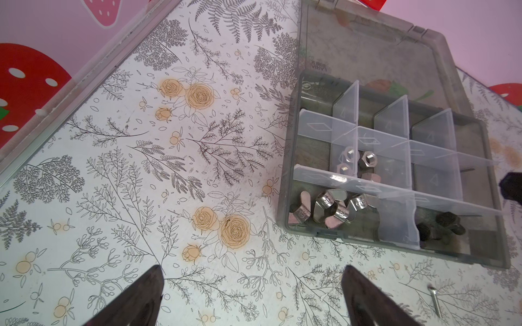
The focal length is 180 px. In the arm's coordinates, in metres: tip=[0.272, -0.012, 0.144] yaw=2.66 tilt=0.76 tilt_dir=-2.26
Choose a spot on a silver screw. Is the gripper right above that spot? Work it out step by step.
Silver screw: pixel (432, 289)
Going straight down, the gripper lands at: (234, 244)
Gap right in the picture ≈ 0.272 m
Gap up in the picture ≈ -0.061 m
Picture right, in the arm's axes = (cos(yaw), sin(yaw)) = (cos(2.66), sin(2.66)) = (-0.886, 0.463)
Picture up, in the arm's axes = (-sin(yaw), cos(yaw)) = (-0.463, -0.886)
Move = gap right × picture right + gap up × picture up = 0.272 × (-0.886, 0.463) + (-0.061) × (-0.463, -0.886) = (-0.213, 0.180) m
New position = tip + move = (0.272, -0.012) + (-0.213, 0.180) = (0.059, 0.168) m
Distance to move = √((-0.213)² + 0.180²) = 0.279 m
Lined up (within 0.02 m)? 0.279 ≥ 0.02, so no
